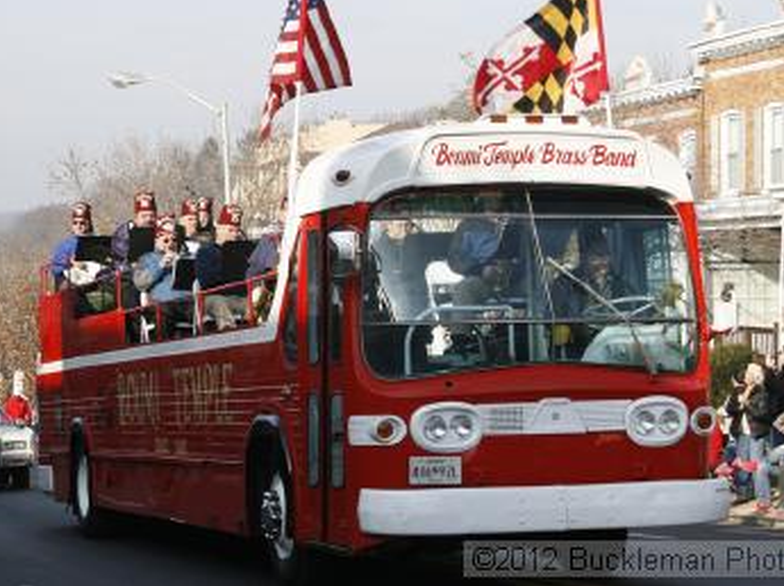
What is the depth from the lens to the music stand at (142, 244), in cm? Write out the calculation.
Edges: (137, 226), (137, 260)
True span across the line of sight: about 31.6 cm
Span in pixels = 260 - 226 = 34 px
Focal length: about 1960 px
Depth = focal length * true span / span in pixels = 1960 * 31.6 / 34 = 1821.6 cm
